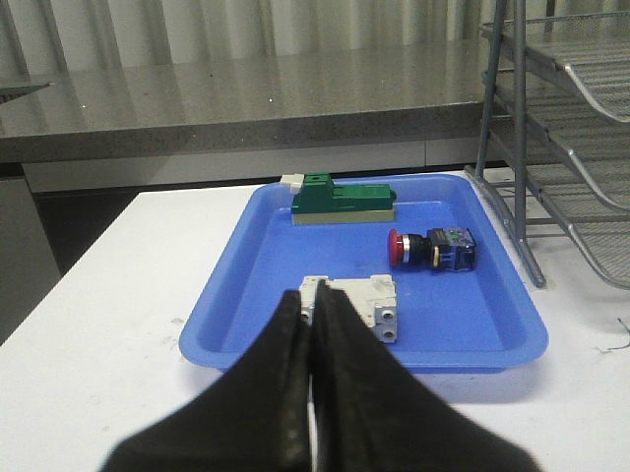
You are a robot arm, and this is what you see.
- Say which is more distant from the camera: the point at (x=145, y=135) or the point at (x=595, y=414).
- the point at (x=145, y=135)
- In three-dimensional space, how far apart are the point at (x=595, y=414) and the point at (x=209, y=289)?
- 11.5 in
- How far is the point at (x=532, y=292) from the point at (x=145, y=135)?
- 20.9 in
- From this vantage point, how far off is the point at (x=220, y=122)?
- 26.5 in
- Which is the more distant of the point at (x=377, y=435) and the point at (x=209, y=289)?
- the point at (x=209, y=289)
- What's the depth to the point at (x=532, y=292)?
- 16.5 in
